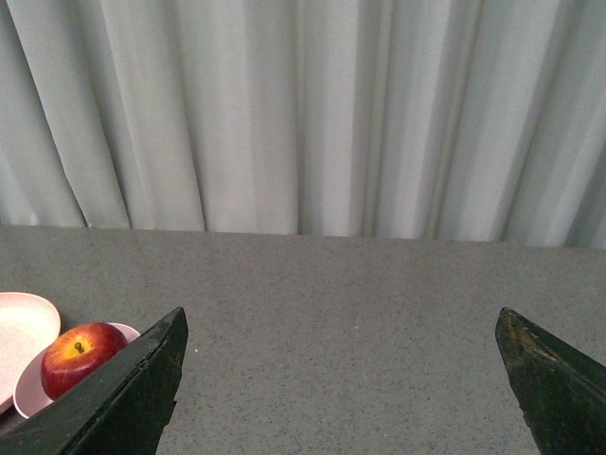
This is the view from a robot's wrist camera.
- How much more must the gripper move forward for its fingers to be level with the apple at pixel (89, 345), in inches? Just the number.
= 7.0
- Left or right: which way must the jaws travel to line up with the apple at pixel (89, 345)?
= left
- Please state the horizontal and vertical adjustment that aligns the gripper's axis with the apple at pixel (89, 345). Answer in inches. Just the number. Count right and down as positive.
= (-8.4, 8.0)
